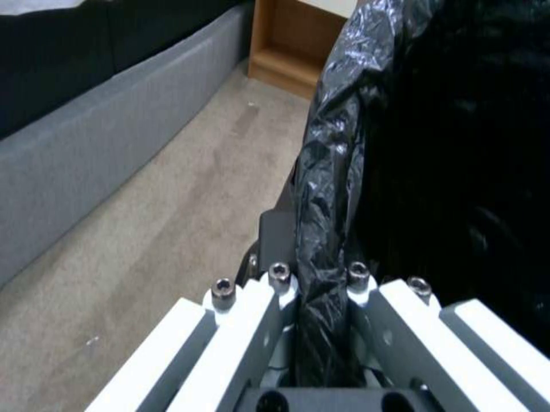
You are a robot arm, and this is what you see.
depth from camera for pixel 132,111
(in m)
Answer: Depth: 0.631 m.
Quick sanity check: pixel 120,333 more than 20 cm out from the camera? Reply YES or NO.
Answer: YES
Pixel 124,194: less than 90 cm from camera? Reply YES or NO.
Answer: YES
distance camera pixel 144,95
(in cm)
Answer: Approximately 65.9 cm.
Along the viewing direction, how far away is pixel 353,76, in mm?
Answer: Estimated at 116 mm.
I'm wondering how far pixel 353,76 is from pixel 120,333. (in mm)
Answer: That's roughly 500 mm.
